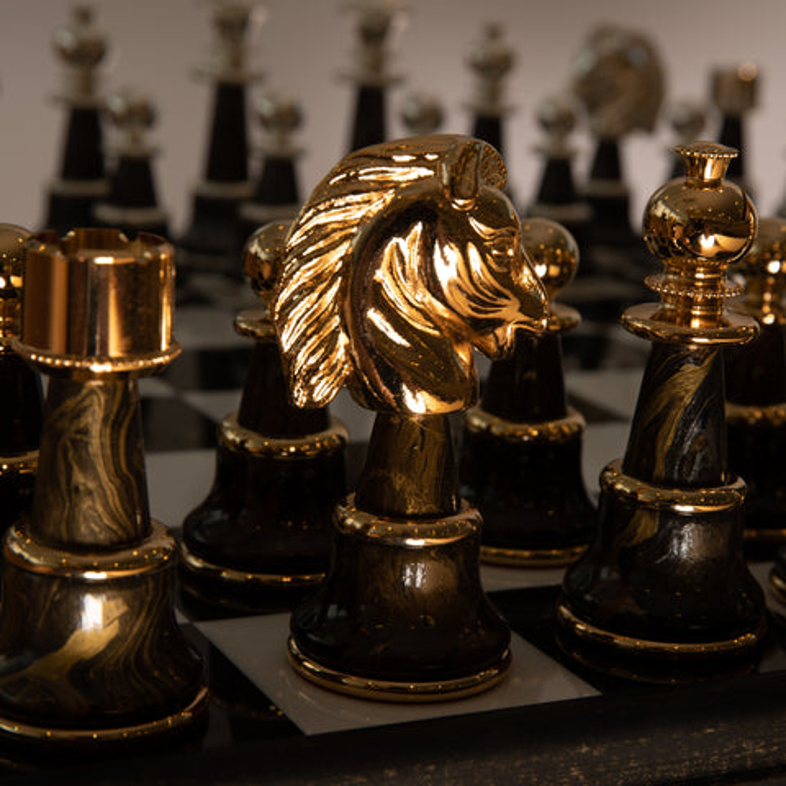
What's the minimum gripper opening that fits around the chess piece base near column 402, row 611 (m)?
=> 0.030 m
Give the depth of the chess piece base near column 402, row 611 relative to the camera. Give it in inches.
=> 14.6 in
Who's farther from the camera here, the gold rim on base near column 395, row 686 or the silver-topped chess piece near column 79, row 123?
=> the silver-topped chess piece
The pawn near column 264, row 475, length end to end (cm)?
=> 6.5 cm
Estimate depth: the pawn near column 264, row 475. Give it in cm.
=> 42.1 cm
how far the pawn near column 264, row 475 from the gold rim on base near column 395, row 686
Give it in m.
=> 0.063 m
